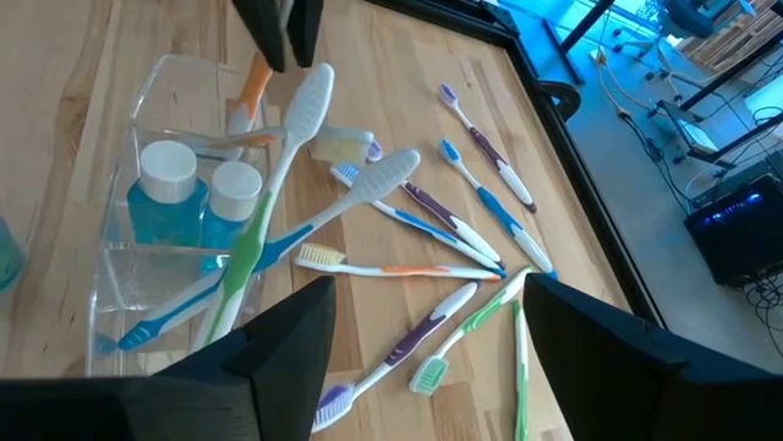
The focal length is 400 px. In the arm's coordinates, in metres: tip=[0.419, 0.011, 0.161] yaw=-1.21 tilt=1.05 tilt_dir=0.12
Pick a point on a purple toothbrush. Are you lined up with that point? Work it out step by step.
Purple toothbrush: pixel (335, 403)
Where the gripper would land if it went straight down: (307, 409)
Offset right in the picture ≈ 0.015 m
Offset up in the picture ≈ 0.003 m
Picture right, in the arm's axes = (cos(yaw), sin(yaw)) = (cos(-1.21), sin(-1.21)) = (0.353, -0.936)
Picture up, in the arm's axes = (-sin(yaw), cos(yaw)) = (0.936, 0.353)
Move = offset right × picture right + offset up × picture up = 0.015 × (0.353, -0.936) + 0.003 × (0.936, 0.353) = (0.008, -0.013) m
New position = tip + move = (0.419, 0.011) + (0.008, -0.013) = (0.427, -0.002) m
Length of the move = √(0.008² + (-0.013)²) = 0.015 m
Lined up (within 0.02 m)? 0.015 < 0.02, so yes
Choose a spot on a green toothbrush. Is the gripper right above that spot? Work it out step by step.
Green toothbrush: pixel (425, 381)
Where the gripper would land if it went straight down: (307, 409)
Offset right in the picture ≈ 0.077 m
Offset up in the picture ≈ 0.022 m
Picture right, in the arm's axes = (cos(yaw), sin(yaw)) = (cos(-1.21), sin(-1.21)) = (0.353, -0.936)
Picture up, in the arm's axes = (-sin(yaw), cos(yaw)) = (0.936, 0.353)
Move = offset right × picture right + offset up × picture up = 0.077 × (0.353, -0.936) + 0.022 × (0.936, 0.353) = (0.048, -0.064) m
New position = tip + move = (0.419, 0.011) + (0.048, -0.064) = (0.467, -0.053) m
Length of the move = √(0.048² + (-0.064)²) = 0.080 m
Lined up (within 0.02 m)? 0.080 ≥ 0.02, so no
